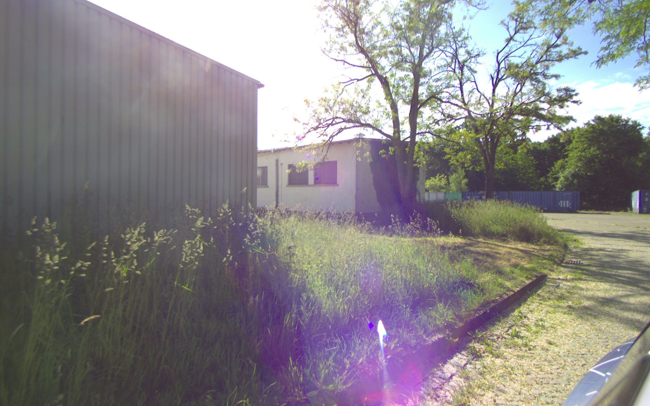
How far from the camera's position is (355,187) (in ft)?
63.0

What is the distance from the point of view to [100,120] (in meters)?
6.42

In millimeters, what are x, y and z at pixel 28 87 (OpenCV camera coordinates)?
(-4830, -1817, 5586)

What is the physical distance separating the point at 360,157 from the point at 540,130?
18.8 m

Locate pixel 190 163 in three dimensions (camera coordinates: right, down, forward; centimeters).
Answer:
(-309, -88, 787)

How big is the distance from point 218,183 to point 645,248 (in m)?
13.5

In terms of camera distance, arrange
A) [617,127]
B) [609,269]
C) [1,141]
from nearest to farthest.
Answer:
[1,141] < [609,269] < [617,127]

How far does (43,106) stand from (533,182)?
241 ft

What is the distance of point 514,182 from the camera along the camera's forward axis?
79494mm

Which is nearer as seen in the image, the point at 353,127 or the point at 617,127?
the point at 353,127

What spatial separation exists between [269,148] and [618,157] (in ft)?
187

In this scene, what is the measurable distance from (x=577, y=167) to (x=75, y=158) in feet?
207

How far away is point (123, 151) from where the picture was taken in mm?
6735

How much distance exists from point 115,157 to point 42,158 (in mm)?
1116

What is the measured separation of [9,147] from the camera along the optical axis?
5432 mm

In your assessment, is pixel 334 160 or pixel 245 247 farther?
pixel 334 160

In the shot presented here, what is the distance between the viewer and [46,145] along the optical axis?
5.80 m

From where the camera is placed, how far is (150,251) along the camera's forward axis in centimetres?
408

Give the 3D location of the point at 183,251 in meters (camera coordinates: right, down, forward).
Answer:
(-1.98, 0.65, 4.82)

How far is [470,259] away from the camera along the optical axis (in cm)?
847

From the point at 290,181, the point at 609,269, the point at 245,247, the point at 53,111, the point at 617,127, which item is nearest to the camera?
the point at 245,247

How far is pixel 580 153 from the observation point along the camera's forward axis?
51.3 meters

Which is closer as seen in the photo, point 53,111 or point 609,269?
point 53,111
